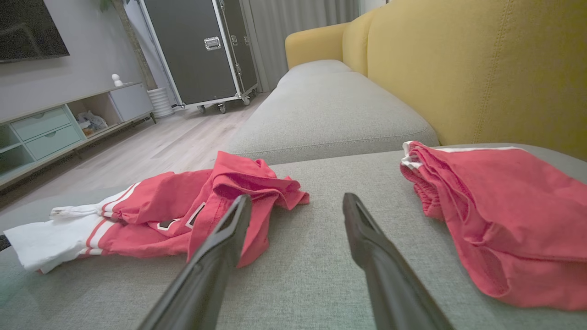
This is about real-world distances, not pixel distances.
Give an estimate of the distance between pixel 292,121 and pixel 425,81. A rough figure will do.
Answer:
Estimated: 38 cm.
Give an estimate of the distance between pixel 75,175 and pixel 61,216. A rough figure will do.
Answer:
Estimated: 200 cm.
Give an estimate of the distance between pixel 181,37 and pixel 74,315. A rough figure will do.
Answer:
Estimated: 269 cm.
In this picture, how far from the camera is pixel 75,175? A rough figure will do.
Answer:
167 cm from the camera.
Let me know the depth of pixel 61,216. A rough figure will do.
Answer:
Around 24 cm.
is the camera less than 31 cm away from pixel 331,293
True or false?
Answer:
true
